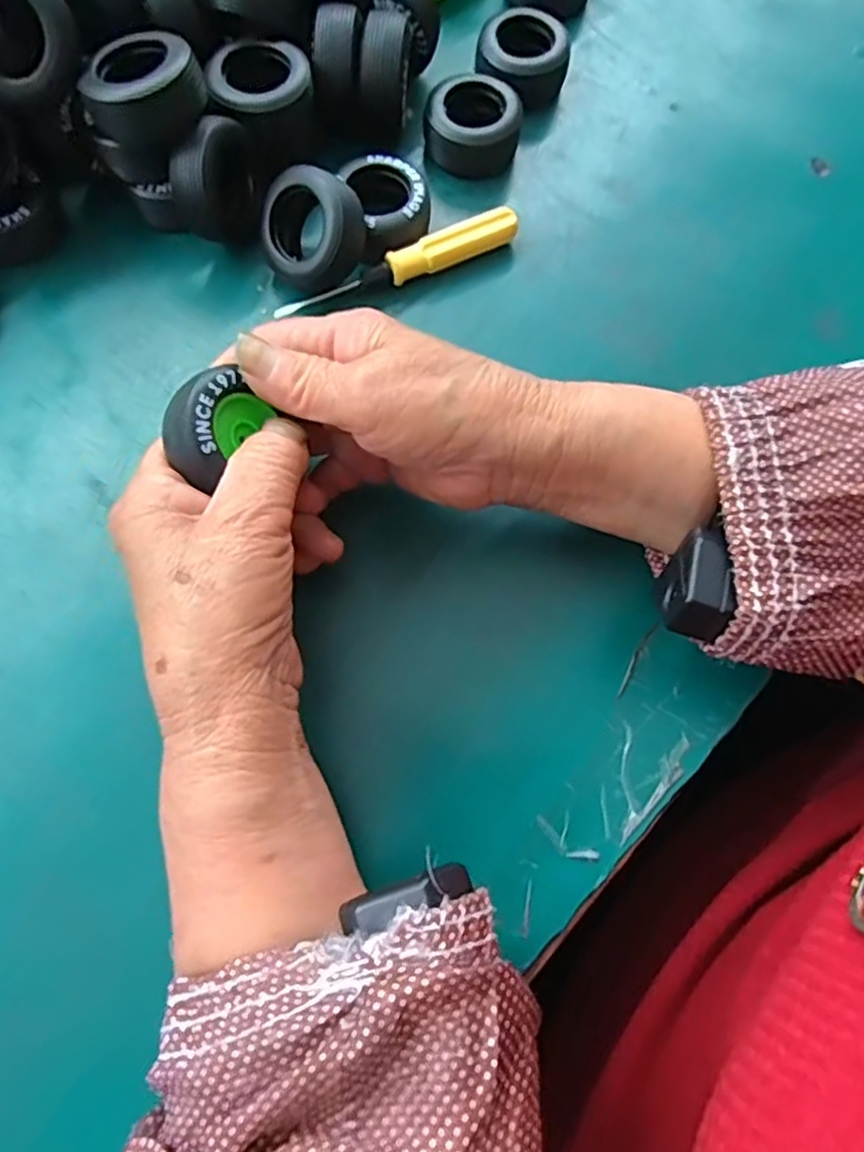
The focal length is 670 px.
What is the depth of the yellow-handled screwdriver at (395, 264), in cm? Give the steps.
Edges: (273, 319), (518, 219)
Real size across the view ≈ 12.6 cm
Size in the image = √((518 − 273)² + (319 − 219)²) = 265 px
Distance = focal length × real size ÷ size in the image = 670 × 12.6 ÷ 265 = 31.9 cm
